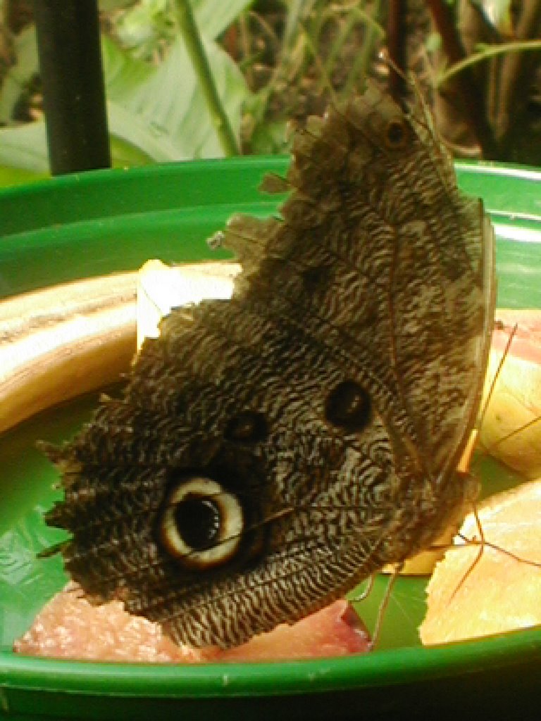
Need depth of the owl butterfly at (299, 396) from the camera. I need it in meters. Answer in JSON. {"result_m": 0.335}
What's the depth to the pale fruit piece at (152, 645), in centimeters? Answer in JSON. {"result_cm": 34.8}
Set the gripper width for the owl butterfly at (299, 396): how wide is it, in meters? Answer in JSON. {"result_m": 0.070}
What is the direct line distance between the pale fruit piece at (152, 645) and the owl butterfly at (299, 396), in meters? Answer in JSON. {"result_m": 0.063}
